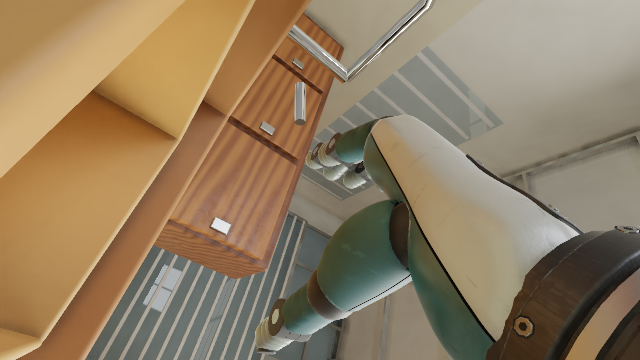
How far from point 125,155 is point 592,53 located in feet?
7.362

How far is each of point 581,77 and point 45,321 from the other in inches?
93.37

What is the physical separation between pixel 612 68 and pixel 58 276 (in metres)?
2.390

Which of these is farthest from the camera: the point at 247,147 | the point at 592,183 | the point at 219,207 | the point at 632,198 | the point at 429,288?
the point at 592,183

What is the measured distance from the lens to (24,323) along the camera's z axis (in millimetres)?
122

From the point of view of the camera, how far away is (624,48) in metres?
1.579

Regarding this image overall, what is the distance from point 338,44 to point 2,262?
189.9cm

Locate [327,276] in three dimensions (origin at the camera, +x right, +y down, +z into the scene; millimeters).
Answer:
(3, 36, 113)

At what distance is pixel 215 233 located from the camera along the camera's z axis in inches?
38.40

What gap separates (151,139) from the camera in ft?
0.579

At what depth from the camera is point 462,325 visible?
0.070m

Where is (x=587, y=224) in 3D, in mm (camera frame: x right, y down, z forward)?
(1657, 276, 1892)

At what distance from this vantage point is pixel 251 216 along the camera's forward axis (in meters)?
1.069

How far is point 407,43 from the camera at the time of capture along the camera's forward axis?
173.9 cm

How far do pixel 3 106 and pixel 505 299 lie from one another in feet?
0.284

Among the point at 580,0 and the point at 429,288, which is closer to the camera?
the point at 429,288

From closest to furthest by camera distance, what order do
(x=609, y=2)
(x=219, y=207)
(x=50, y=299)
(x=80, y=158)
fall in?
(x=50, y=299)
(x=80, y=158)
(x=219, y=207)
(x=609, y=2)

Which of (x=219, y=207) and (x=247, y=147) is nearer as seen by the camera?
(x=219, y=207)

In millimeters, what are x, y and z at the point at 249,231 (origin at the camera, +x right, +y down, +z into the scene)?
(-241, 176, 1045)

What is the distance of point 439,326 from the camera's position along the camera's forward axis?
0.260ft

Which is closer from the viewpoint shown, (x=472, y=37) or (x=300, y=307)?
(x=300, y=307)

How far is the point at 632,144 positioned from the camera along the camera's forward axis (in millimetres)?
1917

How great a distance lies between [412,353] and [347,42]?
2.325 m
